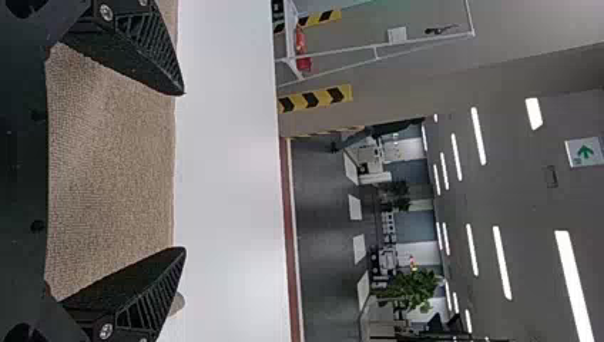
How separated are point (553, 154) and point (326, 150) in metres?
3.069

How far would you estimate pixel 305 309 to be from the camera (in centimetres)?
325.9

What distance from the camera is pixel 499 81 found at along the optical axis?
217.0 cm

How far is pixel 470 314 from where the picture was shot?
29.064 feet

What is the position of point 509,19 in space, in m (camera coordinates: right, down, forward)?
(1.282, -0.953, 1.939)

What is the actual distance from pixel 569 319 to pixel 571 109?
239.9 centimetres

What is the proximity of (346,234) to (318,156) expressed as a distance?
2.062 metres

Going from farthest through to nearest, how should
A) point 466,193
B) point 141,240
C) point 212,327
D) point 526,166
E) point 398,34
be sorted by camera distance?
1. point 466,193
2. point 526,166
3. point 398,34
4. point 212,327
5. point 141,240

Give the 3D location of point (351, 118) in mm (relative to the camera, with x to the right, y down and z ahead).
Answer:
(382, -435, 2660)

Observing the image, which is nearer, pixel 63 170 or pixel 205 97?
pixel 63 170

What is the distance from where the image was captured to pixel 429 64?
204.6 cm

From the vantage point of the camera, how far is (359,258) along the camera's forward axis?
7.055 m

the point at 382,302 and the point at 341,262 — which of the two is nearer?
the point at 341,262

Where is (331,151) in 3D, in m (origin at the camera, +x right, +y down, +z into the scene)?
(0.448, -0.327, 5.660)

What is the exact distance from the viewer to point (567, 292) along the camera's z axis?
3.422 m

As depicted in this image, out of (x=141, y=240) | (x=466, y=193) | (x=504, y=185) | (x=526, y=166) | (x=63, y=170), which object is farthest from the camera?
(x=466, y=193)

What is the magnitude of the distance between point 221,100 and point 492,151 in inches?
239.24

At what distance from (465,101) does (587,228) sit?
5.952 ft

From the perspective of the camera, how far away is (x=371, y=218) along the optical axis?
10.081 metres

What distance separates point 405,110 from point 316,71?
2.865 feet

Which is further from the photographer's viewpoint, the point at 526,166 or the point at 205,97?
the point at 526,166

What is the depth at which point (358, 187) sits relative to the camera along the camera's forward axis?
8316mm

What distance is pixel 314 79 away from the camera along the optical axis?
7.404 ft
